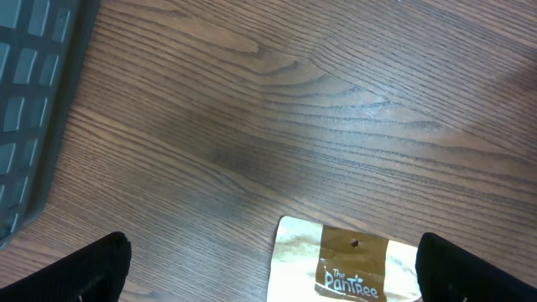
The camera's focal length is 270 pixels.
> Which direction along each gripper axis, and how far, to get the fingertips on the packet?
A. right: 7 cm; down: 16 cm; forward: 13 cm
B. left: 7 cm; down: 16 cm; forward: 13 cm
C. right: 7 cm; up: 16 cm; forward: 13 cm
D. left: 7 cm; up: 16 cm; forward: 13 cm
A. right: 7 cm; down: 16 cm; forward: 13 cm
